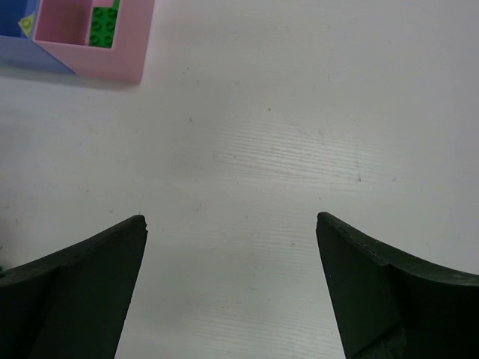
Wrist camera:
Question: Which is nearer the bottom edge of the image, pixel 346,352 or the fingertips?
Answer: pixel 346,352

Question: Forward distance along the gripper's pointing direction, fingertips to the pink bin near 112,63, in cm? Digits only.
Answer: 18.9

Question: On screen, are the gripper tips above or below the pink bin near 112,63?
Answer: below

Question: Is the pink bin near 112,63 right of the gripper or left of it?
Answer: left

